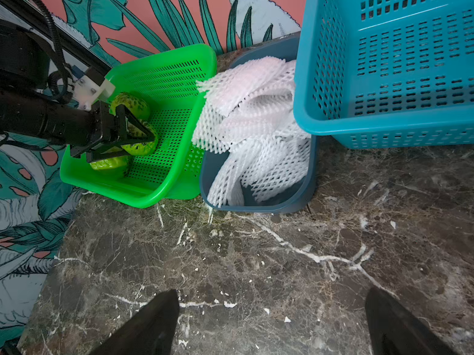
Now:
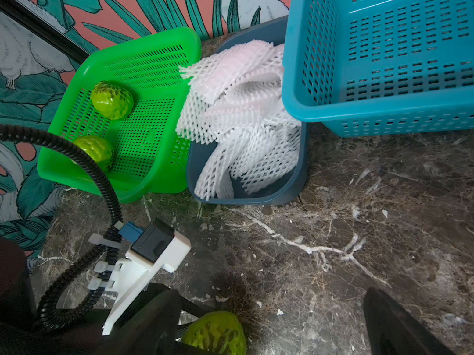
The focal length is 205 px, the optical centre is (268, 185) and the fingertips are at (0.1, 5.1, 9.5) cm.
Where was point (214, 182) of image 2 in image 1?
[226, 190]
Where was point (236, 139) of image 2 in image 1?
[248, 150]
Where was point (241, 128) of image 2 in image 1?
[253, 139]
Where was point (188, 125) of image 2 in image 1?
[204, 136]
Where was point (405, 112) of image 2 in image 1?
[413, 127]
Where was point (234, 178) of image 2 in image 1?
[245, 187]
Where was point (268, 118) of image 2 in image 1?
[279, 130]
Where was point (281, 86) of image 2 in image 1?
[292, 100]
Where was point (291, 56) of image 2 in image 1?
[302, 72]
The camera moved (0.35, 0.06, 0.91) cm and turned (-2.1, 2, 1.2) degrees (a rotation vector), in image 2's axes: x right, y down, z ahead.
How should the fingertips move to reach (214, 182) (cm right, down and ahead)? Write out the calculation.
Match in image 1: (226, 190)
Lens distortion: small
Corrected for the turn = (226, 190) rotated by (2.1, -2, -1.2) degrees = (219, 183)
Disparity in x = 219 - 214 = 5 px, too small to triangulate
Depth by eye ~ 24.7 cm
Right of the camera = (x - centre x) * depth / focal length = (214 - 268) * 24.7 / 205 = -6.5 cm
Down from the camera = (y - centre y) * depth / focal length = (182 - 185) * 24.7 / 205 = -0.4 cm
Offset = (right, down, depth) - fingertips = (-6.5, -0.4, 24.7) - (0.1, 5.1, 9.5) = (-6.6, -5.5, 15.2) cm
Is that point where the fingertips would close? no
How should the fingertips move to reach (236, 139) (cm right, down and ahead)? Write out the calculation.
Match in image 1: (248, 150)
Lens distortion: small
Corrected for the turn = (248, 150) rotated by (2.1, -2, -1.2) degrees = (240, 143)
Disparity in x = 240 - 236 = 4 px, too small to triangulate
Depth by eye ~ 24.6 cm
Right of the camera ~ -3.8 cm
Down from the camera ~ -5.1 cm
Offset = (right, down, depth) - fingertips = (-3.8, -5.1, 24.6) - (0.1, 5.1, 9.5) = (-3.9, -10.2, 15.1) cm
Is that point where the fingertips would close? no
